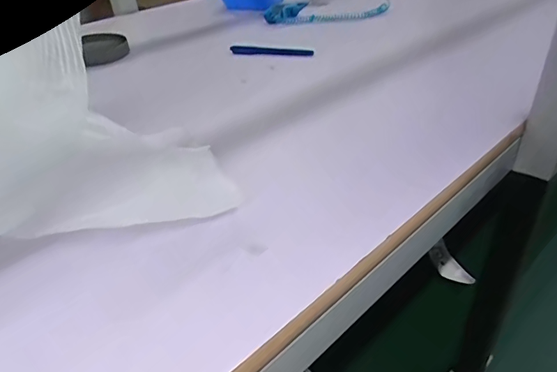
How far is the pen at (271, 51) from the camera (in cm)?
69.0
